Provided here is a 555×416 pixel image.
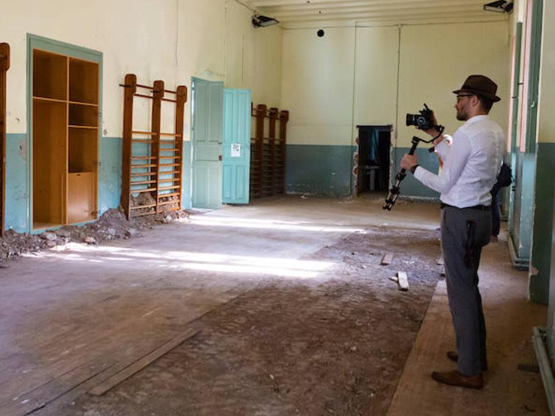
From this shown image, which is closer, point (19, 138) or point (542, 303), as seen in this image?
point (542, 303)

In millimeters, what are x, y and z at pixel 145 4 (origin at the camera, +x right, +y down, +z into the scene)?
(-2056, -3173, 8087)

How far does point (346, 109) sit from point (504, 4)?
4.35 meters

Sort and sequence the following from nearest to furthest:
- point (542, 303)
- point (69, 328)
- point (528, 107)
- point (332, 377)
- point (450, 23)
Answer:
point (332, 377) < point (69, 328) < point (542, 303) < point (528, 107) < point (450, 23)

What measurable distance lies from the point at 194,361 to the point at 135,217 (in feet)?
17.5

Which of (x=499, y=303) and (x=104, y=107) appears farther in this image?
(x=104, y=107)

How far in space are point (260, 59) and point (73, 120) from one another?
6.07m

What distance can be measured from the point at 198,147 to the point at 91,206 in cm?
288

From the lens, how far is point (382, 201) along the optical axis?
499 inches

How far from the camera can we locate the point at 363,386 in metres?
2.81

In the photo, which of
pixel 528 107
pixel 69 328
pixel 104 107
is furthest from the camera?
pixel 104 107

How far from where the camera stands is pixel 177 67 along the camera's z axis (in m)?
9.08

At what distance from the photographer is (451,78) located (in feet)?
41.6

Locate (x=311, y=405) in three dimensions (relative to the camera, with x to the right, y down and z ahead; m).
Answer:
(0.16, 0.93, 2.59)

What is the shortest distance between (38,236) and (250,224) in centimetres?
323

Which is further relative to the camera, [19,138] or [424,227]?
[424,227]

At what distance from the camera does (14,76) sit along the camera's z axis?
5867 millimetres

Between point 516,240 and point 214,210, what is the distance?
544 centimetres

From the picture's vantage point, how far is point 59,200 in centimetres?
692

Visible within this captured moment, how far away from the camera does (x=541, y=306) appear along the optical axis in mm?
4277

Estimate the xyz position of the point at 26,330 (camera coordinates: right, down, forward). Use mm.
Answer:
(-1608, 782, 3423)

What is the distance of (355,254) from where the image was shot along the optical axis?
6187mm

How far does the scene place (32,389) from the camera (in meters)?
2.63
